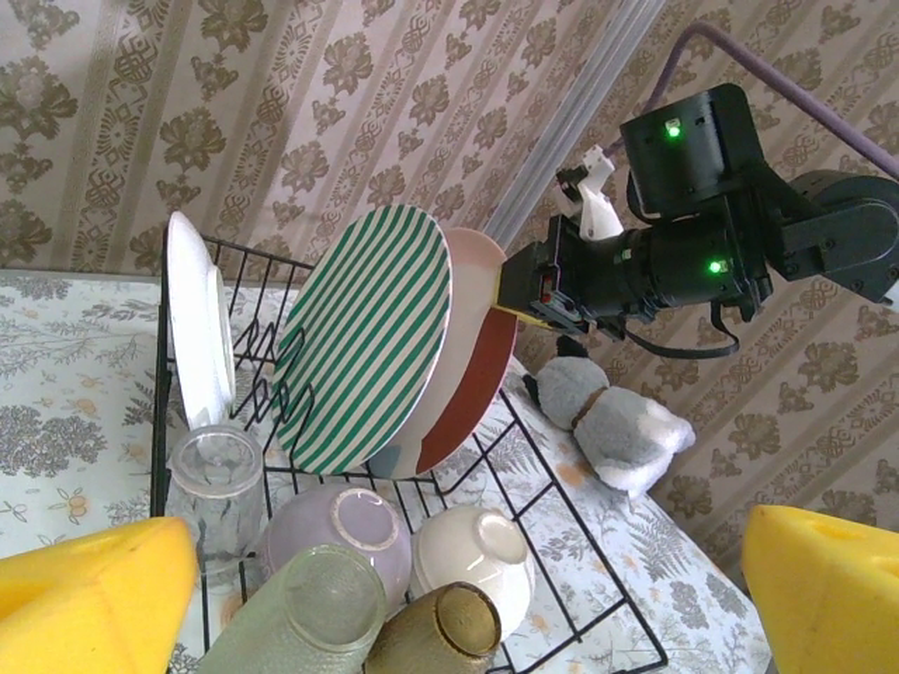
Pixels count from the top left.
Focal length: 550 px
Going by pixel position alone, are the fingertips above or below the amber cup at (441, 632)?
Above.
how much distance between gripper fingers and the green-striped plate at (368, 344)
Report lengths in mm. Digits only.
377
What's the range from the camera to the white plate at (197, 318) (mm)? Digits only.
368
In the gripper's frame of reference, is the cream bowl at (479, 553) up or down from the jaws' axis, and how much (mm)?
down 262
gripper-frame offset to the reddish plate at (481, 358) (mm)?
right 19, down 144, forward 336
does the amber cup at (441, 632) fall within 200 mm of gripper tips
No.
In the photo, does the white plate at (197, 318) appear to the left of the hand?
Yes.
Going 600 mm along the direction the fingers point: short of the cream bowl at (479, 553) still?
No.
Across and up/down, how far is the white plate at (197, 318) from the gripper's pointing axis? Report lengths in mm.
left 176, down 77
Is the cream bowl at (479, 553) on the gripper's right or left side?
right
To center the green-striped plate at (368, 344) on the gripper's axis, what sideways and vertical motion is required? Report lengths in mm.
left 75, down 135
